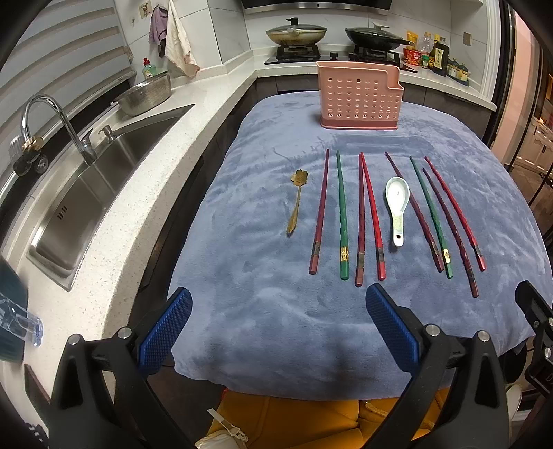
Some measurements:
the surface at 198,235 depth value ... 291 mm
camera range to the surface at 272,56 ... 930 mm
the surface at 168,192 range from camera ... 306 mm
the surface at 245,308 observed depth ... 217 mm
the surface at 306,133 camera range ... 419 mm
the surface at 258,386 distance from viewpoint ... 168 mm
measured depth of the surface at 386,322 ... 84 mm
